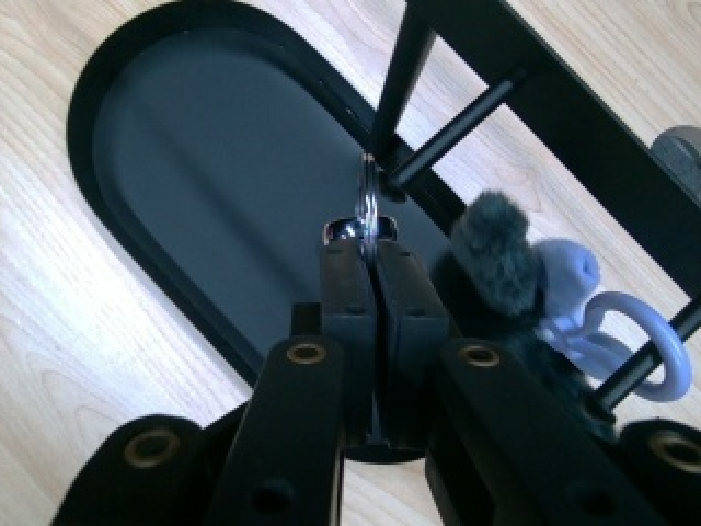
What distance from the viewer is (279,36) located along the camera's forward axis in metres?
0.279

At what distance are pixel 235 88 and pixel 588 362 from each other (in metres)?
0.245

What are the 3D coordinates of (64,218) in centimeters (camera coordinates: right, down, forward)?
(-17.5, -2.8, 28.0)

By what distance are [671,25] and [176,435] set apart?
1.262 ft

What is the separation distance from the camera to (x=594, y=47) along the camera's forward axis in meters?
0.311

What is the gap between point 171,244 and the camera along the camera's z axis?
0.927 ft

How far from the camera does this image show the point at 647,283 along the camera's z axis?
0.302m

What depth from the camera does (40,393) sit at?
27.2 cm

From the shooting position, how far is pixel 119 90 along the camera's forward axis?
0.938 feet

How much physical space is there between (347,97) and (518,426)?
0.258 m

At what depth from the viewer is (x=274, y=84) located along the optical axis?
0.959 ft

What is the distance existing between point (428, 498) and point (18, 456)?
24.4 cm

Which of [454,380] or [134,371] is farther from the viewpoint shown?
[134,371]

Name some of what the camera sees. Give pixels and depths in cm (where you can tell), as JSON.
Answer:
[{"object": "grey fuzzy pom", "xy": [493, 248], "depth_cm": 15.3}, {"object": "pale lilac charm", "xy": [590, 329], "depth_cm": 15.5}, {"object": "black rack", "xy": [605, 141], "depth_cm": 10.8}, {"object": "peg", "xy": [454, 126]}, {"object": "round tape-like disc", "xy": [688, 158], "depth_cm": 31.0}, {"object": "small metal key ring", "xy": [366, 202]}]

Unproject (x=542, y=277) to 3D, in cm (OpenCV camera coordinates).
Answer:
(6.2, 0.5, 15.7)

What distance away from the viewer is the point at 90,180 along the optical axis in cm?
27.9

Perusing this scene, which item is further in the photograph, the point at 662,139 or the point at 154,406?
the point at 662,139

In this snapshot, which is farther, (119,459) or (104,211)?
(104,211)
